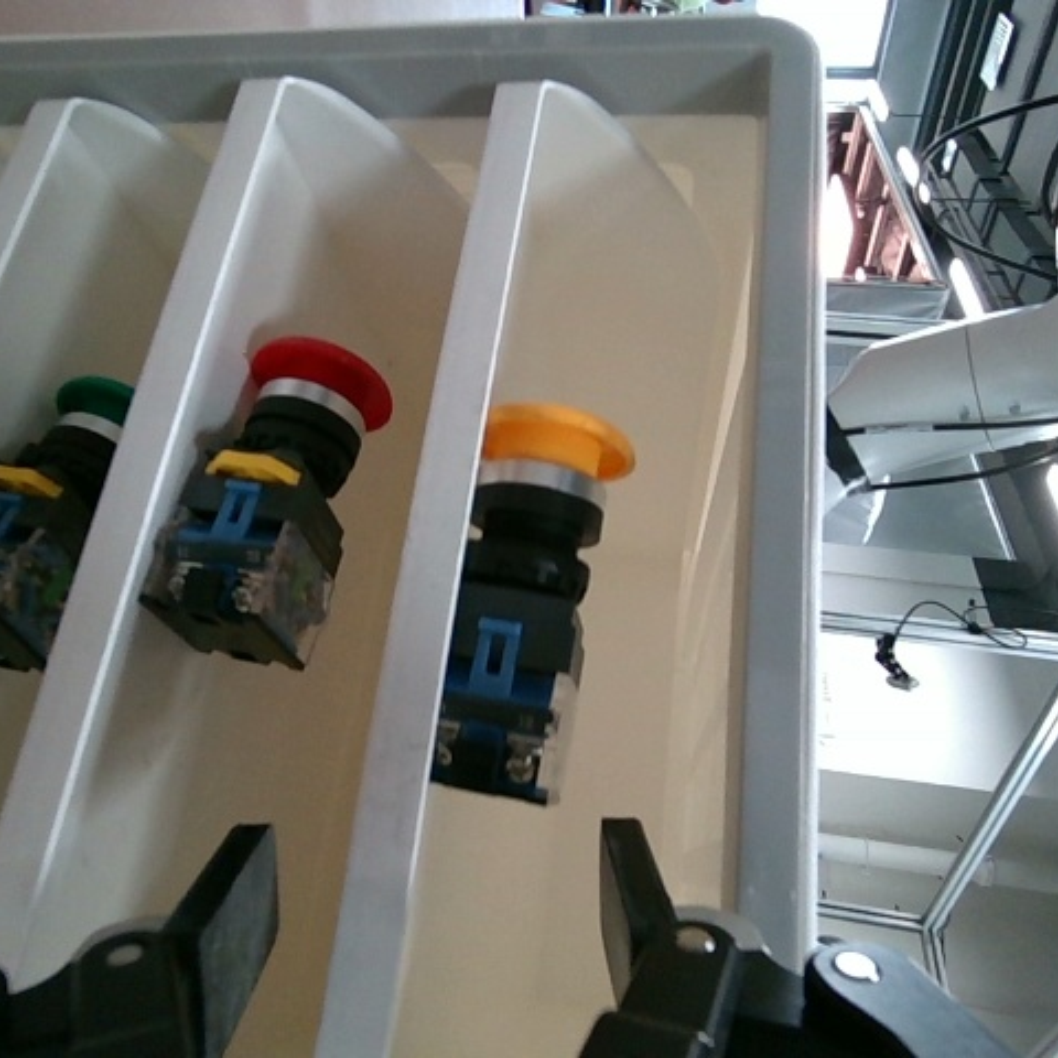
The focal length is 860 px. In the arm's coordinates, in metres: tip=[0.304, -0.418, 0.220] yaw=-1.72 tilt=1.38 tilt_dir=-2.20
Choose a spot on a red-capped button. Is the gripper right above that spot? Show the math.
Red-capped button: pixel (281, 532)
Spot straight below the gripper: (124, 805)
Gap right in the picture ≈ 0.048 m
Gap up in the picture ≈ 0.041 m
Picture right, in the arm's axes = (cos(yaw), sin(yaw)) = (cos(-1.72), sin(-1.72)) = (-0.149, -0.989)
Picture up, in the arm's axes = (-sin(yaw), cos(yaw)) = (0.989, -0.149)
Move = gap right × picture right + gap up × picture up = 0.048 × (-0.149, -0.989) + 0.041 × (0.989, -0.149) = (0.033, -0.054) m
Target = tip + move = (0.304, -0.418) + (0.033, -0.054) = (0.337, -0.472) m
Length of the move = √(0.033² + (-0.054)²) = 0.063 m
Lined up (within 0.02 m)? 0.063 ≥ 0.02, so no
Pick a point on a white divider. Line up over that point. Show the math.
White divider: pixel (419, 662)
Spot straight below the gripper: (124, 805)
Gap right in the picture ≈ 0.011 m
Gap up in the picture ≈ 0.039 m
Picture right, in the arm's axes = (cos(yaw), sin(yaw)) = (cos(-1.72), sin(-1.72)) = (-0.149, -0.989)
Picture up, in the arm's axes = (-sin(yaw), cos(yaw)) = (0.989, -0.149)
Move = gap right × picture right + gap up × picture up = 0.011 × (-0.149, -0.989) + 0.039 × (0.989, -0.149) = (0.037, -0.017) m
Target = tip + move = (0.304, -0.418) + (0.037, -0.017) = (0.341, -0.435) m
Length of the move = √(0.037² + (-0.017)²) = 0.041 m
Already lined up (within 0.02 m)? 0.041 ≥ 0.02, so no
